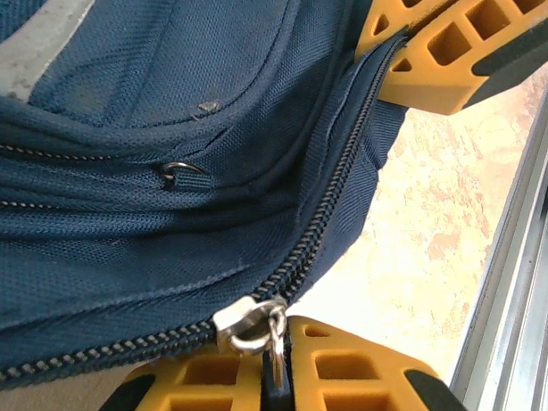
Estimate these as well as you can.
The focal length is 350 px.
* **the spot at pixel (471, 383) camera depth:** 7.3 inches
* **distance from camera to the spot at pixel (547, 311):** 9.6 inches
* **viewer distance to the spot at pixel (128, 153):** 3.7 inches
